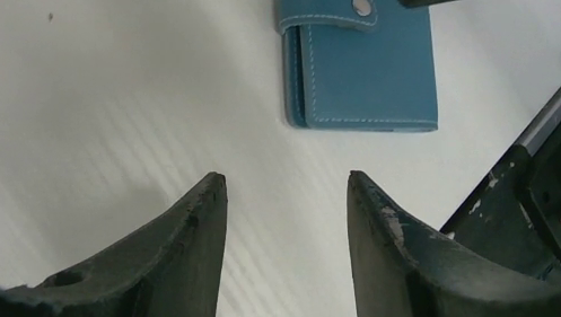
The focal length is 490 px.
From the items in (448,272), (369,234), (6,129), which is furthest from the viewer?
(6,129)

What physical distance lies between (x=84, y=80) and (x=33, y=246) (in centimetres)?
5.8

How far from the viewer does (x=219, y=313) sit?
0.19 meters

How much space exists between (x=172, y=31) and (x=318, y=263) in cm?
11.3

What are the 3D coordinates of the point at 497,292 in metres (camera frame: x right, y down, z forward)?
(0.028, 0.017, 0.062)

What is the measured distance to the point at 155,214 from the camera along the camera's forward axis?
0.18m

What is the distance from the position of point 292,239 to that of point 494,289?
144mm

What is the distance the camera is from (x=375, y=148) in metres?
0.23

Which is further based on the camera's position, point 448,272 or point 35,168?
point 35,168

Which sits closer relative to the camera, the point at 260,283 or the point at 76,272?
the point at 76,272

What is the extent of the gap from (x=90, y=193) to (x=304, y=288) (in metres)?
0.09

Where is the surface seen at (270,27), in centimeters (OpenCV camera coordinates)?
(-0.4, -5.7, 21.0)

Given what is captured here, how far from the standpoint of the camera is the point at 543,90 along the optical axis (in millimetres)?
294

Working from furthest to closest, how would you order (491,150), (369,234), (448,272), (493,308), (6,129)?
1. (491,150)
2. (6,129)
3. (369,234)
4. (448,272)
5. (493,308)

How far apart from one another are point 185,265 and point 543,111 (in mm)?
277

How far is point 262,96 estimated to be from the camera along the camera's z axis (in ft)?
0.68

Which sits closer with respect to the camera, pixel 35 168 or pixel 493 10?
pixel 35 168

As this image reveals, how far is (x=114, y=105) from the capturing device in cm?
17.8

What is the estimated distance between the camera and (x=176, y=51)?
190mm

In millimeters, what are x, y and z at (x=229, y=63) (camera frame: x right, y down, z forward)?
(-21, -39, 200)

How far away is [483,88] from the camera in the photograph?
0.881 ft

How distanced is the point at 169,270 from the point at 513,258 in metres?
0.24

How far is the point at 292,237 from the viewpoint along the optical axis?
206 millimetres
